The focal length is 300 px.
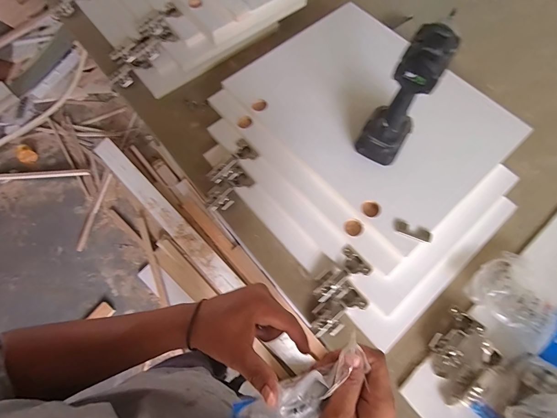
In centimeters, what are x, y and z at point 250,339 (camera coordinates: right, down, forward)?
(-2.7, 12.7, 29.6)

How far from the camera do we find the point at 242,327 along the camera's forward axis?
29.4 centimetres

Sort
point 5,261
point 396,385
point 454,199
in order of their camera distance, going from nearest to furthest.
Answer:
point 396,385, point 454,199, point 5,261

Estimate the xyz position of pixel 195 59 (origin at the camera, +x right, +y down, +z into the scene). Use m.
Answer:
(-0.202, -0.363, 0.734)

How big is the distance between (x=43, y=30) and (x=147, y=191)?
142.5 centimetres

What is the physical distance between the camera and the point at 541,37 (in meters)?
0.860

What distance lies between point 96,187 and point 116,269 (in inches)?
18.02

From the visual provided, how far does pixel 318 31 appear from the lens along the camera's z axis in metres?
0.726

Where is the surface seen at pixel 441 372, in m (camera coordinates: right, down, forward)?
(0.277, 0.278, 0.515)

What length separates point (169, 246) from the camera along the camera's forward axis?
1.371 m

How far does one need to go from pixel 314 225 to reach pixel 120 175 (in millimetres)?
1225

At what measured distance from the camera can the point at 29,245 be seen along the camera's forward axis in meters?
1.445

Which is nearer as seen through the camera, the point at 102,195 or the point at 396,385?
the point at 396,385

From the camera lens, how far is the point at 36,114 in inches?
68.35

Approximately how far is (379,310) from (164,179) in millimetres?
1256

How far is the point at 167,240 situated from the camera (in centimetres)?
137.5

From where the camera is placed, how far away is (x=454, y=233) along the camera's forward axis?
57.5 centimetres

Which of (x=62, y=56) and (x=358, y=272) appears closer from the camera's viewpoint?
(x=358, y=272)

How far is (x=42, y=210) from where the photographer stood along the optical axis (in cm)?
149.7

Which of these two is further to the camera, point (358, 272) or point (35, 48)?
point (35, 48)

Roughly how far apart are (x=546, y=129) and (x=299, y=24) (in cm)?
69.6

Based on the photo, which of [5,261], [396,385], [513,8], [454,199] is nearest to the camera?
[396,385]

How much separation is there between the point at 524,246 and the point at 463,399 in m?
0.326
